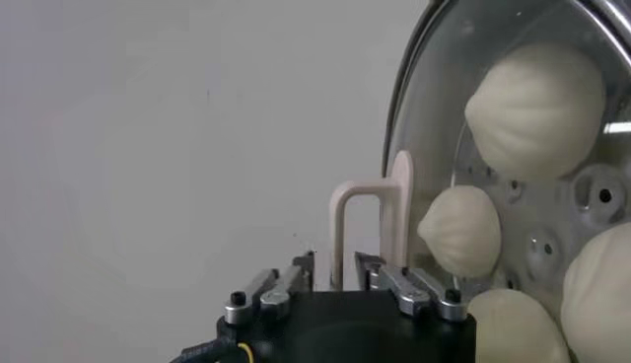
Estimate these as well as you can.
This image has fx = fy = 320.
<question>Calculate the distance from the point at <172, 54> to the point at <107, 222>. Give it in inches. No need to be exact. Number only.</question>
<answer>11</answer>
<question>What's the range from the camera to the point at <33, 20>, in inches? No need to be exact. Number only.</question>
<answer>19</answer>
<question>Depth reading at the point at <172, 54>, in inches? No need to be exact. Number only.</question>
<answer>20</answer>
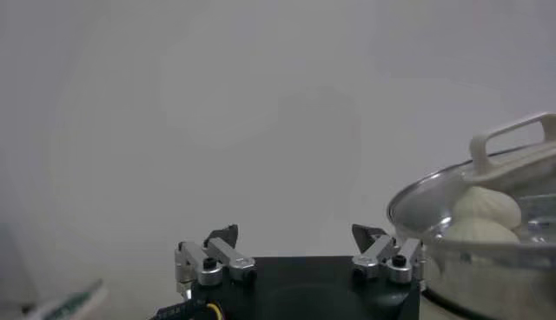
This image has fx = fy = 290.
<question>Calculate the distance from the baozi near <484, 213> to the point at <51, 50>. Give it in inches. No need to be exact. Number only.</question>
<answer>33</answer>
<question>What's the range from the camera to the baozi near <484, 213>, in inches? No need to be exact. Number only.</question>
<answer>13</answer>
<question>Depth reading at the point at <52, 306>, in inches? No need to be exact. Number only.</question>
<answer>25</answer>
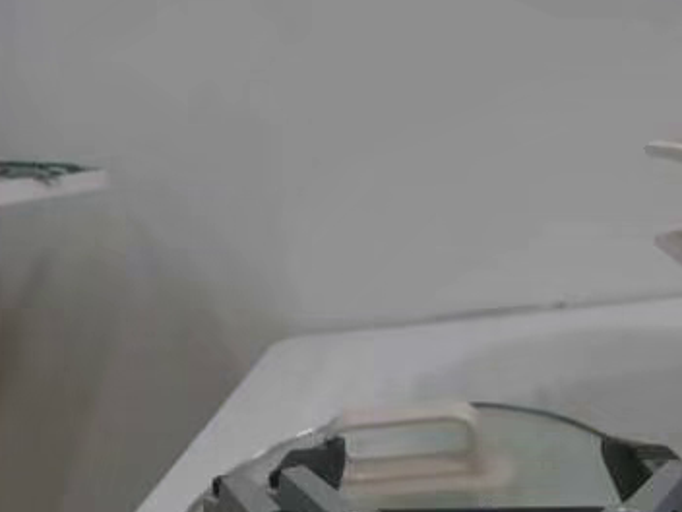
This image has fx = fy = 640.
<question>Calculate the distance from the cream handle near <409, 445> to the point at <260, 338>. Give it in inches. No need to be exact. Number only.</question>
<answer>17</answer>
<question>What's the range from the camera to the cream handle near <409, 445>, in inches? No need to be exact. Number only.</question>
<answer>14</answer>
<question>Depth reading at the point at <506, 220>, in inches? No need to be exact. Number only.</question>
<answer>27</answer>
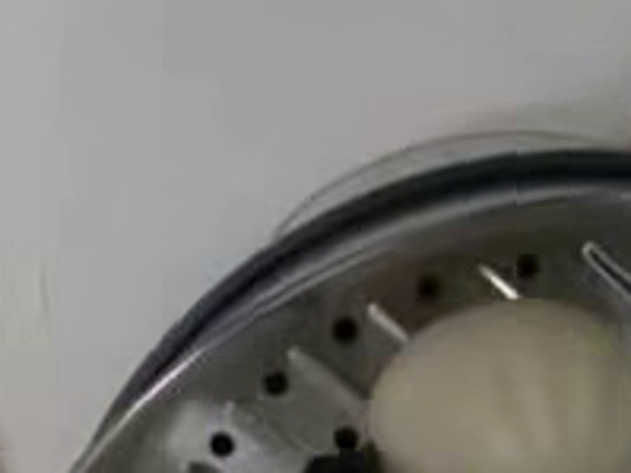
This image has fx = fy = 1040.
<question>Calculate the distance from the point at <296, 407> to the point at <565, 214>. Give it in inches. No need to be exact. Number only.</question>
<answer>4</answer>
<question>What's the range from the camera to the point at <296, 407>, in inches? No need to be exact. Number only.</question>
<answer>11</answer>
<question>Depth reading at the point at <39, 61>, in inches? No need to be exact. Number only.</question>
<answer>17</answer>
